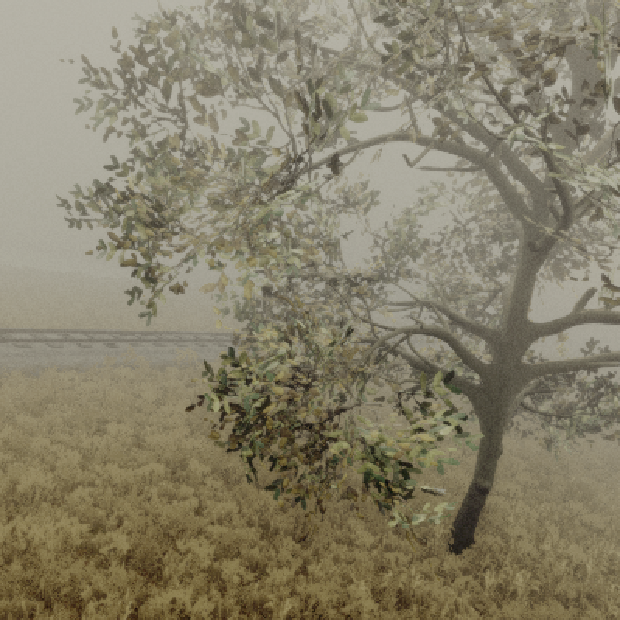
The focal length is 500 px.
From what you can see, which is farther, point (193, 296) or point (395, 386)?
point (193, 296)

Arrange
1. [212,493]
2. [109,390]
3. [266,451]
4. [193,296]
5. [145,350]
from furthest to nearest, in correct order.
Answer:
[193,296]
[145,350]
[109,390]
[212,493]
[266,451]

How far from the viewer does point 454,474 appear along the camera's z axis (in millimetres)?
12726

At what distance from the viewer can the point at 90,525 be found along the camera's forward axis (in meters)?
8.16

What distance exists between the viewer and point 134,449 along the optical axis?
437 inches

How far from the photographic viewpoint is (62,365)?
15.8 m

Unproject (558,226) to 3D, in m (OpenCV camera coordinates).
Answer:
(3.86, -1.26, 8.13)

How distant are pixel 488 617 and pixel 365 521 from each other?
2.88 m

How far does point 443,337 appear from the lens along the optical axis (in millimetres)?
9000

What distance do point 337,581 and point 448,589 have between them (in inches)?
75.6

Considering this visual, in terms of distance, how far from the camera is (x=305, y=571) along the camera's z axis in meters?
8.23

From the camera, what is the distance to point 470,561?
924 centimetres

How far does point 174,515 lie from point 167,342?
13317 mm

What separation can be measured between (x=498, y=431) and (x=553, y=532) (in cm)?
287

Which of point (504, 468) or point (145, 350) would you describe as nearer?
point (504, 468)

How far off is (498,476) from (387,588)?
7668mm

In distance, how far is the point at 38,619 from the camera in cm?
569

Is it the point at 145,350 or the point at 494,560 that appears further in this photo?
the point at 145,350

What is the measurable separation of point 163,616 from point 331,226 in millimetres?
7208

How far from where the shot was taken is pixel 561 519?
11.3 metres

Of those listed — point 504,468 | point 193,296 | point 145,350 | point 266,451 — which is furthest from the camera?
point 193,296

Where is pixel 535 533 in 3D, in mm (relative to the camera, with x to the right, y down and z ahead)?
(4444, 4476, 9812)

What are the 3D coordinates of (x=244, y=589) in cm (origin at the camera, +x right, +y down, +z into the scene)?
(-103, 440, 743)
